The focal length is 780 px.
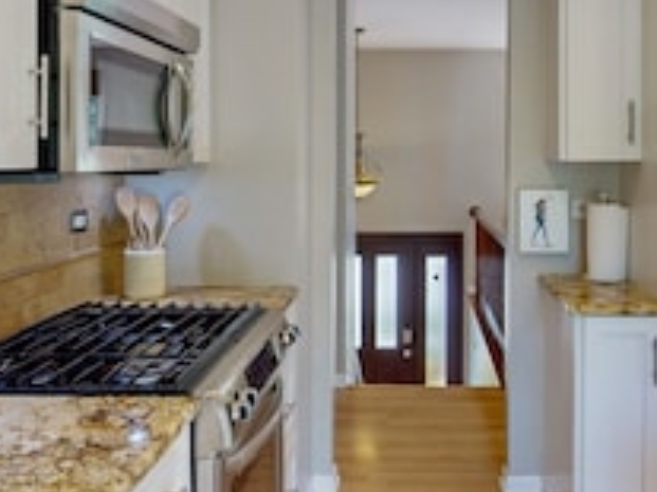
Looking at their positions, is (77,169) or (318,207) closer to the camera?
(77,169)

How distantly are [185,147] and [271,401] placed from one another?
0.76m

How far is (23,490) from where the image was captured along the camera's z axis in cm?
119

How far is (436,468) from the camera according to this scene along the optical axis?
3539 millimetres

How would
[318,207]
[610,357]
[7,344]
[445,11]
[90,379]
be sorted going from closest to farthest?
[90,379]
[7,344]
[610,357]
[318,207]
[445,11]

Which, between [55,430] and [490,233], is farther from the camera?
[490,233]

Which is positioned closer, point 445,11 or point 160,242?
point 160,242

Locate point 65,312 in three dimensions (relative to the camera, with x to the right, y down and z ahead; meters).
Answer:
(-0.74, 0.17, 2.38)

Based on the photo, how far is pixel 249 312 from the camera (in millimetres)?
2323

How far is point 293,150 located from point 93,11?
1266 mm

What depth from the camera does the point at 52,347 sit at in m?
1.95

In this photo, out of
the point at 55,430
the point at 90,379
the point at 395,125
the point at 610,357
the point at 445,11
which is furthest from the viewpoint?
the point at 395,125

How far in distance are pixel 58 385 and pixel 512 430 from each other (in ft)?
7.09

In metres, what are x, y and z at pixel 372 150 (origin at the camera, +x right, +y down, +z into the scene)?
(0.52, -1.06, 8.29)

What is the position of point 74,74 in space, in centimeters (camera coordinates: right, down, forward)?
(-51, -36, 162)

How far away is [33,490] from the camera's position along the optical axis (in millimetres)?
1194

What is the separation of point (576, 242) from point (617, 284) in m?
0.30

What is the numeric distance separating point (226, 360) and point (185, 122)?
0.74 metres

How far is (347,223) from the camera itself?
446 centimetres

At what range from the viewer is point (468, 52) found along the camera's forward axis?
8.01 metres

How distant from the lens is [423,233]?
329 inches

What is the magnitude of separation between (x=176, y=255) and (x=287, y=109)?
684 mm

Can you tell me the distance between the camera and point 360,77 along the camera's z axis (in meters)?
8.10
